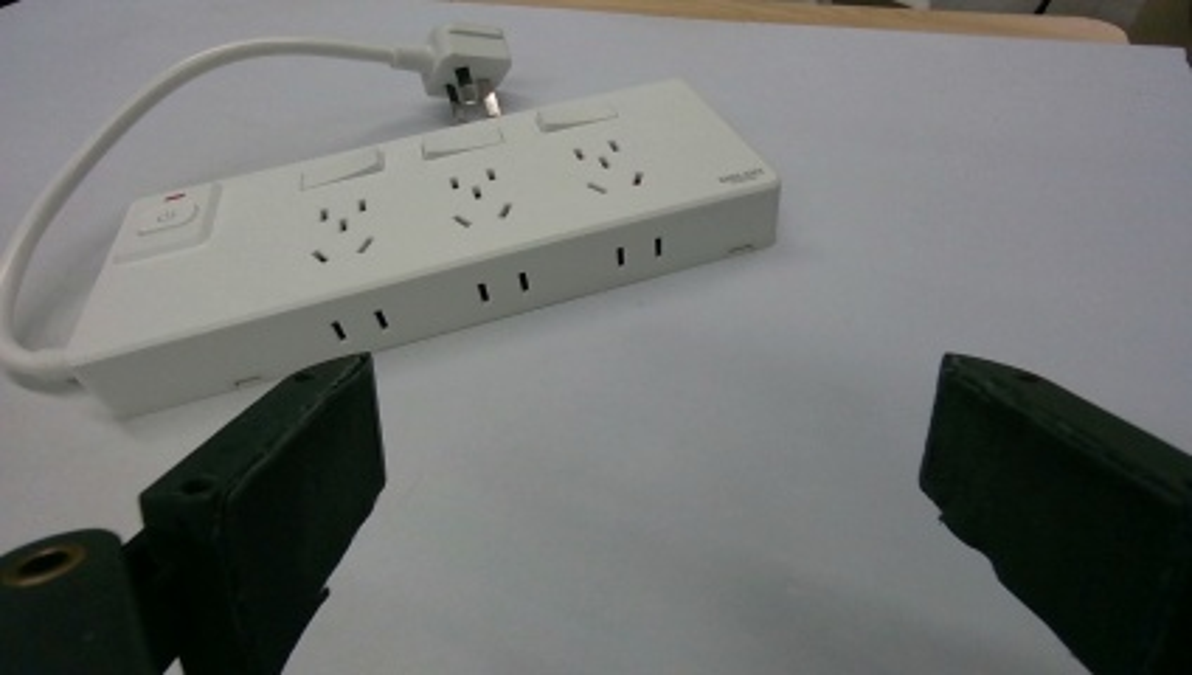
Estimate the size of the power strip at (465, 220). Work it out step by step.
Actual size ~ 20.9 cm
Opposite edges: (80, 321), (750, 147)
Size in pixels = sqrt((750 - 80)**2 + (321 - 147)**2) = 692 px
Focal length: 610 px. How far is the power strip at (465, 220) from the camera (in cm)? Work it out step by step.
Depth = focal length * actual size / size in pixels = 610 * 20.9 / 692 = 18.4 cm
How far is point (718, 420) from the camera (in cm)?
15.8
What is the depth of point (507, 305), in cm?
19.0
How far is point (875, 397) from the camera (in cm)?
15.9
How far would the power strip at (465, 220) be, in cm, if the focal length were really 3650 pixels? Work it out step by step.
Depth = focal length * actual size / size in pixels = 3650 * 20.9 / 692 = 110.2 cm
